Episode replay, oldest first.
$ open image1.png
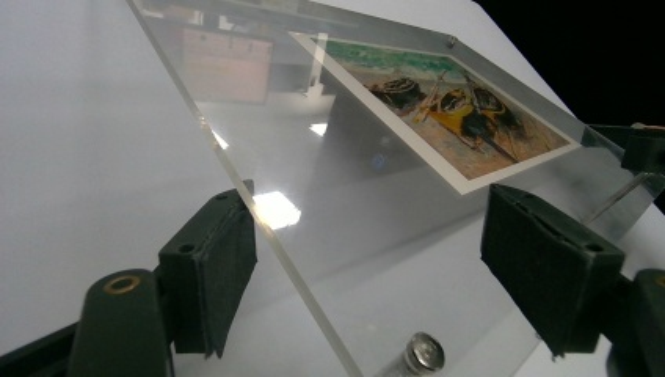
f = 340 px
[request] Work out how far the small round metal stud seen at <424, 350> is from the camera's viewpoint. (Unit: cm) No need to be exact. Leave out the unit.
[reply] 7
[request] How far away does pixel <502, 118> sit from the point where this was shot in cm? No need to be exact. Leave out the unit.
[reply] 22
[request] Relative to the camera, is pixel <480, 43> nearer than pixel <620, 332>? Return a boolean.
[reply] False
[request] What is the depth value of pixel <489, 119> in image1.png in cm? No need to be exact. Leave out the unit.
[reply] 21
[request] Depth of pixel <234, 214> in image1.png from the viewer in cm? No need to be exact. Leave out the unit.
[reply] 8
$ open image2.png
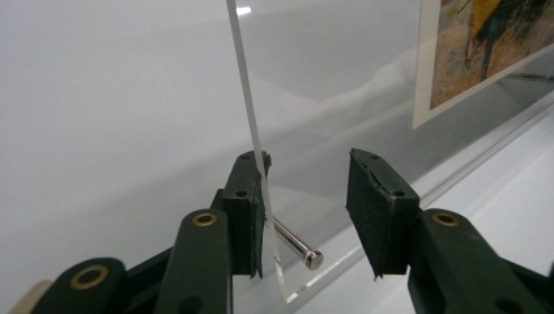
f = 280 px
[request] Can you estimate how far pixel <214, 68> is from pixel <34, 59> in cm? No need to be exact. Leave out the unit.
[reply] 12
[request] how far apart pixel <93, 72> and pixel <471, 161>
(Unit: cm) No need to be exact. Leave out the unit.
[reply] 28
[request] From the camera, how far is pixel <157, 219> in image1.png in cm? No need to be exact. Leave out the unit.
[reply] 13
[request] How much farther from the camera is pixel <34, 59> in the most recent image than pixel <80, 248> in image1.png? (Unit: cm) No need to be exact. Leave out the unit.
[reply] 8
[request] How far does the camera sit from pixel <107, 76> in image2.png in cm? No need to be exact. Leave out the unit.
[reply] 19
